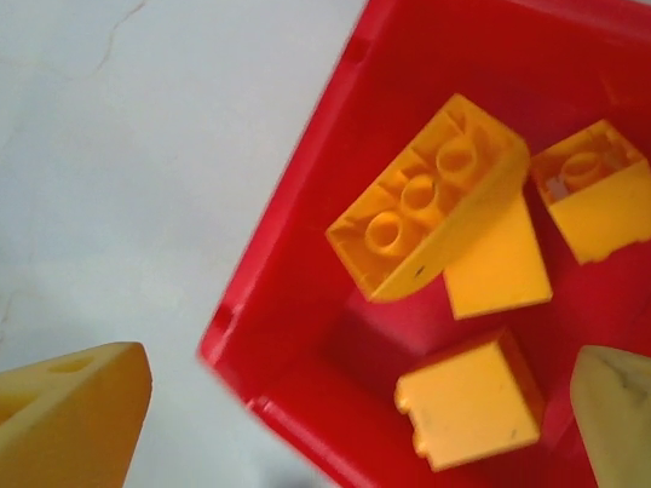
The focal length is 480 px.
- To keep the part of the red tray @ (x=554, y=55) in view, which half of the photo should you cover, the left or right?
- left
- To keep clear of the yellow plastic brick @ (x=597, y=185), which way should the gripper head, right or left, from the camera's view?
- left
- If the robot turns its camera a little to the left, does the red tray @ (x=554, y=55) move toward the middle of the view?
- no
